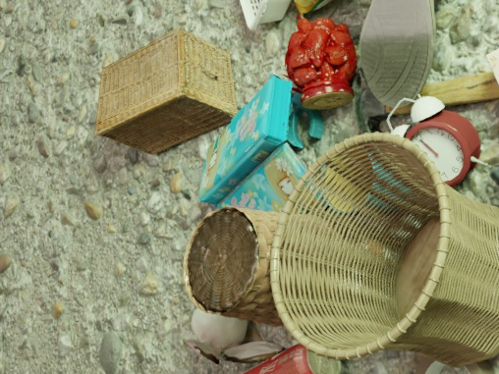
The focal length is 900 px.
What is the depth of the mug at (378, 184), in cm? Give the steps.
Opposite edges: (320, 192), (413, 192)
Physical size ≈ 11.2 cm
Apparent size = 413 − 320 = 93 px
Distance = focal length × physical size ÷ apparent size = 900 × 11.2 ÷ 93 = 108.4 cm
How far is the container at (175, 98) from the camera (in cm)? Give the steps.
Opposite edges: (96, 107), (237, 107)
Physical size ≈ 20.7 cm
Apparent size = 237 − 96 = 141 px
Distance = focal length × physical size ÷ apparent size = 900 × 20.7 ÷ 141 = 132.1 cm
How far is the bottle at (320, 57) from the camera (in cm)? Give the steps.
Opposite edges: (320, 18), (320, 109)
Physical size ≈ 12.0 cm
Apparent size = 109 − 18 = 91 px
Distance = focal length × physical size ÷ apparent size = 900 × 12.0 ÷ 91 = 118.7 cm
